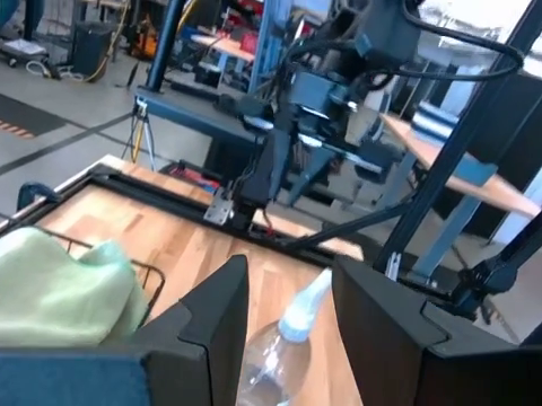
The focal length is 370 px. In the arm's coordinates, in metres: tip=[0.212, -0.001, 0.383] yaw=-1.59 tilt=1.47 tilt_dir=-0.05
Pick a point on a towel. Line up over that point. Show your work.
Towel: pixel (8, 294)
Where the gripper would land: below the image
Error right in the image ≈ -0.189 m
Error up in the image ≈ 0.202 m
Image right, in the arm's axes = (cos(yaw), sin(yaw)) = (cos(-1.59), sin(-1.59)) = (-0.019, -1.000)
Image up, in the arm's axes = (-sin(yaw), cos(yaw)) = (1.000, -0.019)
Move = error right × image right + error up × image up = -0.189 × (-0.019, -1.000) + 0.202 × (1.000, -0.019) = (0.206, 0.185) m
Goal = tip + move = (0.212, -0.001) + (0.206, 0.185) = (0.418, 0.184) m
Length of the move = √(0.206² + 0.185²) = 0.277 m
Lined up already (within 0.02 m)? 0.277 ≥ 0.02, so no
